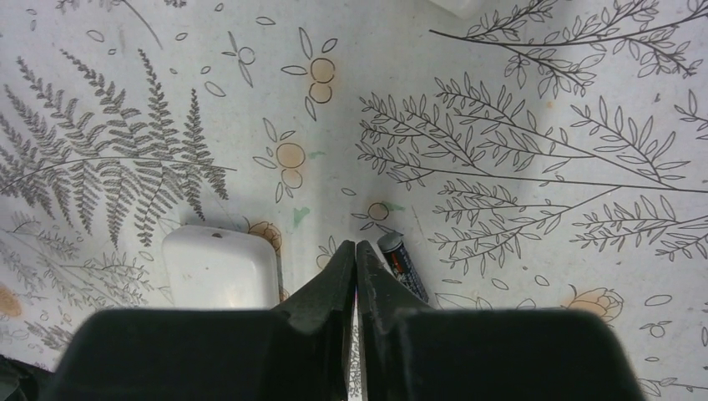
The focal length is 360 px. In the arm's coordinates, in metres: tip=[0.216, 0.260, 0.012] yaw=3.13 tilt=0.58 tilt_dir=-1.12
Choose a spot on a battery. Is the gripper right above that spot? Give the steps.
Battery: pixel (396, 255)
Going straight down, the gripper lands at: (360, 241)
Error right in the picture ≈ 0.017 m
Error up in the picture ≈ -0.002 m
Picture right, in the arm's axes = (cos(yaw), sin(yaw)) = (cos(3.13), sin(3.13)) = (-1.000, 0.012)
Picture up, in the arm's axes = (-sin(yaw), cos(yaw)) = (-0.012, -1.000)
Move = error right × picture right + error up × picture up = 0.017 × (-1.000, 0.012) + (-0.002) × (-0.012, -1.000) = (-0.017, 0.002) m
Goal = tip + move = (0.216, 0.260) + (-0.017, 0.002) = (0.199, 0.262) m
Distance to move = √((-0.017)² + 0.002²) = 0.017 m
Lined up (within 0.02 m)? 0.017 < 0.02, so yes
